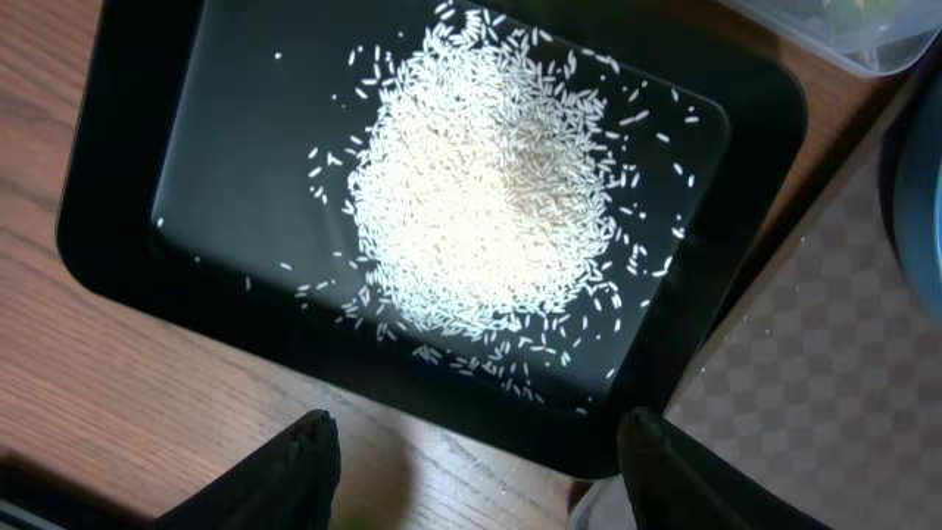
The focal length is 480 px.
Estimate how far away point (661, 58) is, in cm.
20.0
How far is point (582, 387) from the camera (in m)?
0.243
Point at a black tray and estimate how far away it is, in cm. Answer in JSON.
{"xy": [133, 192], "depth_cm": 22.4}
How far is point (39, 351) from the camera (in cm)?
25.8
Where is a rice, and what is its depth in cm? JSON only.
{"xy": [493, 206], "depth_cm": 22.2}
